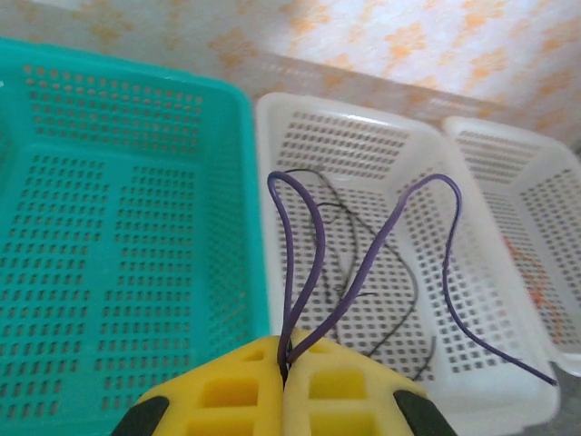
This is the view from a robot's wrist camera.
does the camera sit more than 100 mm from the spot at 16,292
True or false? true
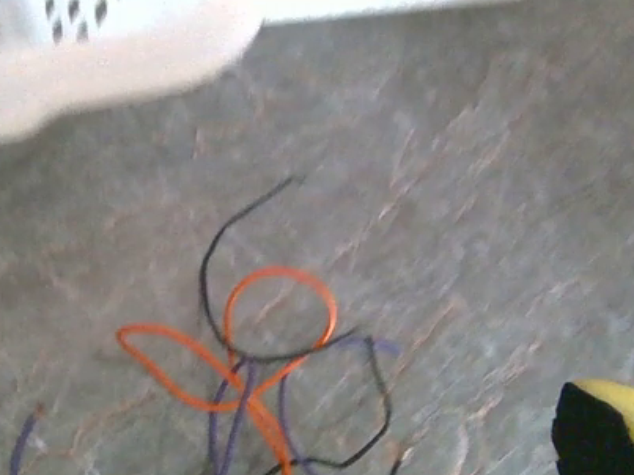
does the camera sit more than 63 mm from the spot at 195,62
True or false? true
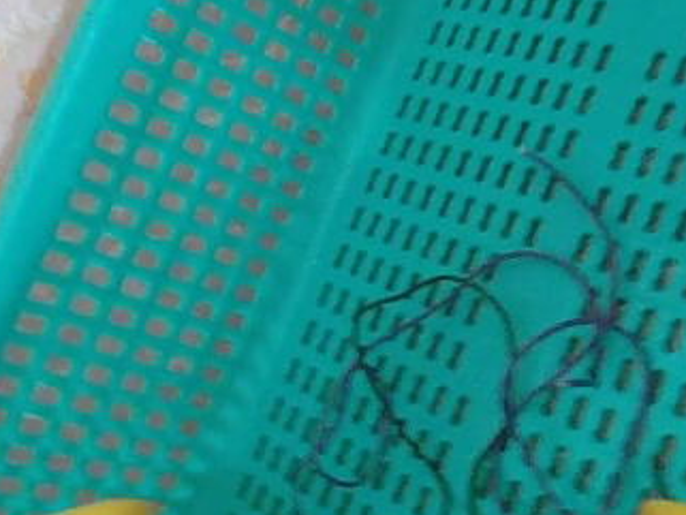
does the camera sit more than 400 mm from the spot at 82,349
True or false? false
